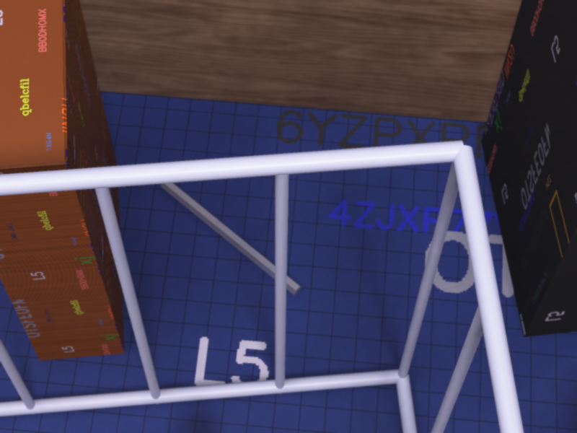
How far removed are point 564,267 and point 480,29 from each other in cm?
93.2

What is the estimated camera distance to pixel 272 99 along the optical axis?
4.379ft

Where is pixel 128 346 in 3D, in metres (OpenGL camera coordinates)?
(-0.070, -0.056, -0.543)

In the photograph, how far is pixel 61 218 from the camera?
0.424 meters

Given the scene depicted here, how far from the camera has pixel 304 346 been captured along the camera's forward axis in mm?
544

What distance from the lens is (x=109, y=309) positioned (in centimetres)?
49.7

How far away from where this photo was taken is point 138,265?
561mm

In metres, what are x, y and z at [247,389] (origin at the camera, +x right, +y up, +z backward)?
(-0.017, -0.073, -0.528)

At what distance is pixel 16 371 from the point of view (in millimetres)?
486

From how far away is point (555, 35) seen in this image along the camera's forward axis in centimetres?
45.3

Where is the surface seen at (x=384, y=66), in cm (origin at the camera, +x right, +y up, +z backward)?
(10.5, 16.4, -135.5)

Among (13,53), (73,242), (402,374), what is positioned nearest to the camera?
(13,53)

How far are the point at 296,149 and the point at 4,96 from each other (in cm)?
21.0

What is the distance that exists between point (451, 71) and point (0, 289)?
0.875 meters

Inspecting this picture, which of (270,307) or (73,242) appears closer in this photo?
(73,242)

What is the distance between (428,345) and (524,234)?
65 millimetres

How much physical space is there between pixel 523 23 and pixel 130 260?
0.664ft

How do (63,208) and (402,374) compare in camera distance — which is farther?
(402,374)

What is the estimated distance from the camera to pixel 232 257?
1.847ft

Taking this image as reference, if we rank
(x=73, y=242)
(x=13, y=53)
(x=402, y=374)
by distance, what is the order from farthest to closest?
(x=402, y=374) → (x=73, y=242) → (x=13, y=53)

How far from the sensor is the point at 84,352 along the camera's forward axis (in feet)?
1.756

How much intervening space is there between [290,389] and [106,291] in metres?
0.096
